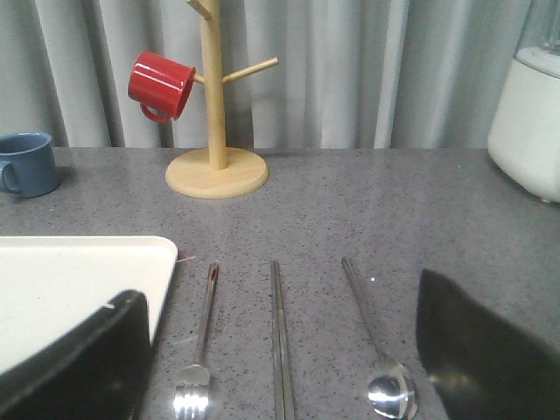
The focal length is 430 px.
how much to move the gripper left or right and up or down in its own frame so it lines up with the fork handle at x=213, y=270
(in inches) The sideways and vertical offset from the gripper's axis to the fork handle at x=213, y=270 is 2.8 in left and 6.1 in down.
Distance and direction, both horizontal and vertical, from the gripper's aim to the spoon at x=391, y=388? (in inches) The lateral and vertical move bringing the gripper in line with the spoon at x=391, y=388 is 3.3 in right and 7.2 in down.
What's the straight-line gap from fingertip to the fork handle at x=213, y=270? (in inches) Measured at the fingertips, my distance to the fork handle at x=213, y=270 is 13.4 in.
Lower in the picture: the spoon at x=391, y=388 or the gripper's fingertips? In the picture, the spoon at x=391, y=388 appears lower than the gripper's fingertips.
